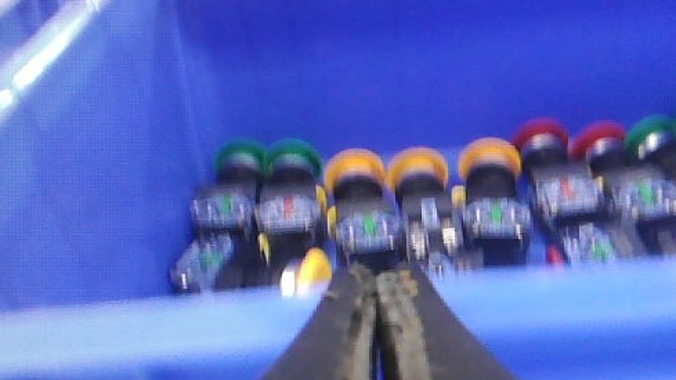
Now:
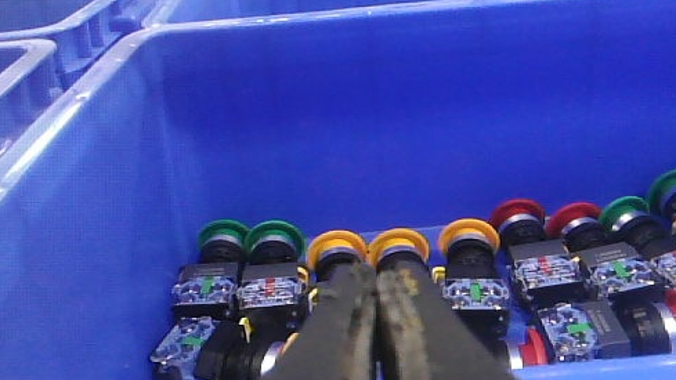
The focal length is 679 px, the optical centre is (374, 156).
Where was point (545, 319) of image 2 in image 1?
[566, 239]
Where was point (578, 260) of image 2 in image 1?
[602, 181]
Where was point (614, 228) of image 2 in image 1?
[640, 150]
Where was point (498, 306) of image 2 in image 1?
[519, 225]
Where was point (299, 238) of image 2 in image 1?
[316, 160]
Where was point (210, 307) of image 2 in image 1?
[228, 223]
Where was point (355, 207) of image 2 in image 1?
[374, 128]
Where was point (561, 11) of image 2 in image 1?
out of view
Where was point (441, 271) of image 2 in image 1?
[461, 191]
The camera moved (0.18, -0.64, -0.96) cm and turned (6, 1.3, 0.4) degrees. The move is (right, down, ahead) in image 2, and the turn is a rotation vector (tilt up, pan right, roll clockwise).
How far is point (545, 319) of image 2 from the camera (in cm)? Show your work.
In image 1: (566, 239)
Lens distortion: small
With the camera's turn undone = (566, 239) rotated by (-6, -1.3, -0.4) degrees = (554, 310)
Parallax in x = 554 - 545 = 9 px, too small to triangulate
Estimated depth ≈ 35.6 cm
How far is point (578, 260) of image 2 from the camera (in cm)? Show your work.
In image 1: (602, 181)
Lens distortion: small
With the camera's turn undone = (602, 181) rotated by (-6, -1.3, -0.4) degrees = (587, 251)
Parallax in x = 587 - 578 = 9 px, too small to triangulate
Estimated depth ≈ 39.6 cm
